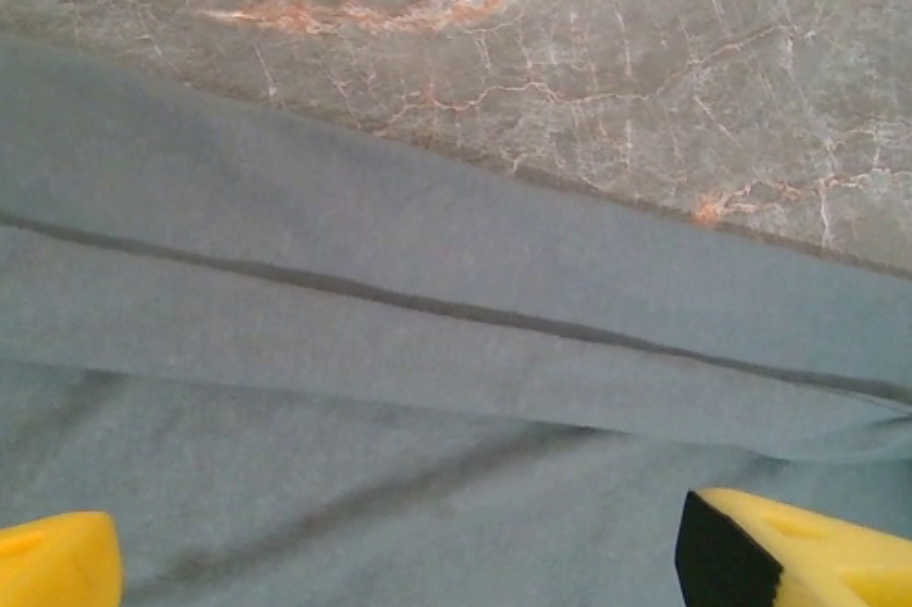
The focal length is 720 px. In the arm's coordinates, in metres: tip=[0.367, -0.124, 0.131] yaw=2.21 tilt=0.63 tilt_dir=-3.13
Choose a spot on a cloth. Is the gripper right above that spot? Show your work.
Cloth: pixel (393, 402)
Going straight down, the gripper lands at: (235, 405)
Gap right in the picture ≈ 0.047 m
Gap up in the picture ≈ -0.002 m
Picture right, in the arm's axes = (cos(yaw), sin(yaw)) = (cos(2.21), sin(2.21)) = (-0.597, 0.803)
Picture up, in the arm's axes = (-sin(yaw), cos(yaw)) = (-0.803, -0.597)
Move = gap right × picture right + gap up × picture up = 0.047 × (-0.597, 0.803) + (-0.002) × (-0.803, -0.597) = (-0.026, 0.039) m
Goal = tip + move = (0.367, -0.124) + (-0.026, 0.039) = (0.341, -0.085) m
Distance to move = √((-0.026)² + 0.039²) = 0.047 m
Lined up (within 0.02 m)? 0.047 ≥ 0.02, so no
